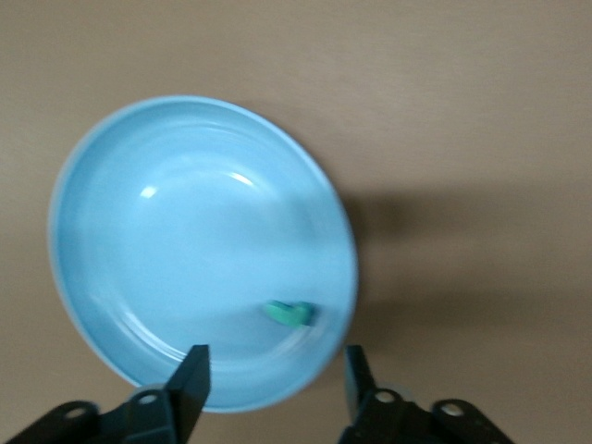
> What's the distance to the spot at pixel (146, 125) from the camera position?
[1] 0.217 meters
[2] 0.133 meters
1
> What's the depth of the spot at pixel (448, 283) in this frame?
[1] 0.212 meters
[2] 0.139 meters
1
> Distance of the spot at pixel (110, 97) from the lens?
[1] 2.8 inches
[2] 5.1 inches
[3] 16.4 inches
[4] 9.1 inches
4
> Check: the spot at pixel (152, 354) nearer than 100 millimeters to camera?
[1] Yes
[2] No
2
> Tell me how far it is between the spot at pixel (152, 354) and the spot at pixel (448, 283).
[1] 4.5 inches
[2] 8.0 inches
2
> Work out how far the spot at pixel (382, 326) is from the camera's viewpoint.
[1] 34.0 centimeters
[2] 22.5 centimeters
2
